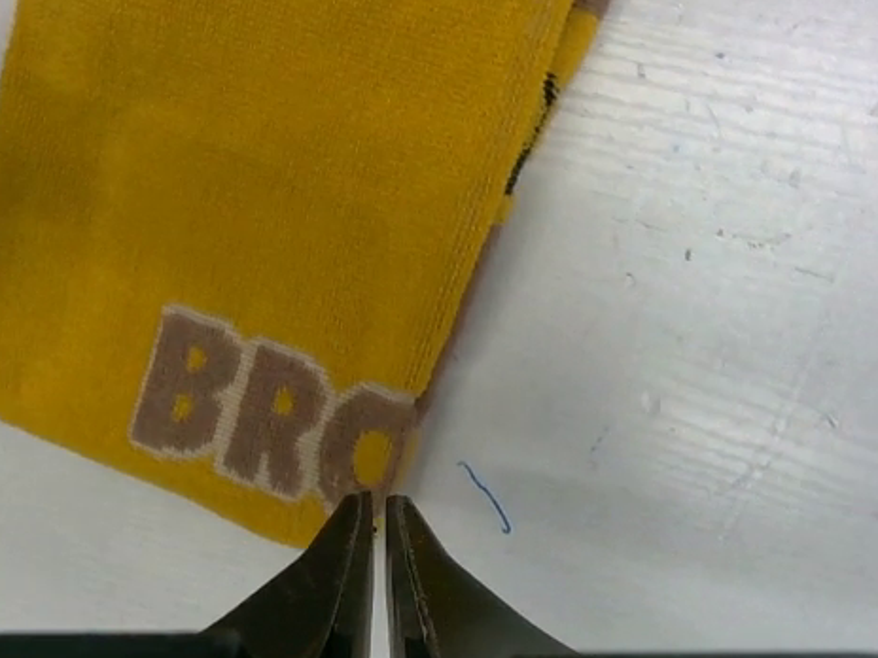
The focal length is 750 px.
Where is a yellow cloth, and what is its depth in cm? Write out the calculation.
Position in the image: (252, 165)
Endpoints: (3, 62), (471, 268)
Span in pixels = sqrt((471 - 3)^2 + (268 - 62)^2) = 511 px
True span: about 12.6 cm
Distance from the camera = focal length * true span / span in pixels = 750 * 12.6 / 511 = 18.5 cm
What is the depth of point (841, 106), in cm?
15.6
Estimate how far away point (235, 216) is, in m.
0.178
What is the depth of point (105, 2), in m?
0.172
